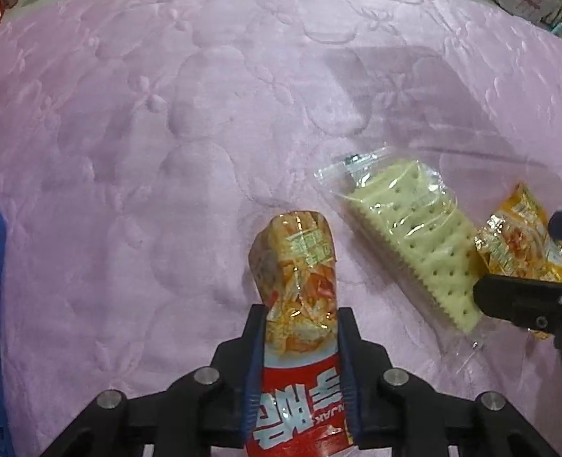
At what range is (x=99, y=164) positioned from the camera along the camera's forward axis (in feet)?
0.48

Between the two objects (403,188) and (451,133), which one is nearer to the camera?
(403,188)

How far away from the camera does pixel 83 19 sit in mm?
188

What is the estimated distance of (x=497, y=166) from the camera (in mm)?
161

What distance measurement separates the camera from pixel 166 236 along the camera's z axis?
0.14 meters

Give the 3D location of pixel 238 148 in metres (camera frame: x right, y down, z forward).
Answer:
(-0.021, -0.039, 0.153)

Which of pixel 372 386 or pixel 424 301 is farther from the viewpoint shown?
pixel 424 301

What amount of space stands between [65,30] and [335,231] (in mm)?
263

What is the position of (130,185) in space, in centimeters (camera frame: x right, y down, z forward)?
(-7.3, -2.1, 14.4)

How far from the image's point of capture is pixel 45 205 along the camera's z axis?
0.451ft

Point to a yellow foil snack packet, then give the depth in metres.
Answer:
[524,239], 0.127 metres

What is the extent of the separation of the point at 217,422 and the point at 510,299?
0.350 ft

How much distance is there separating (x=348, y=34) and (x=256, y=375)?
0.679 feet

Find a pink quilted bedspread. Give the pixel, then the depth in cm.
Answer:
[187, 97], 16.2 cm

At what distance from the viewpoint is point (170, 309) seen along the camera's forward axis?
12.7 cm

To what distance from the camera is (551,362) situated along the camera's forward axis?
0.406 feet

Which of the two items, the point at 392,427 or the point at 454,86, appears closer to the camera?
the point at 392,427

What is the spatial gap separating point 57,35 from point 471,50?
33.5 centimetres

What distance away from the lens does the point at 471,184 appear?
6.11 inches
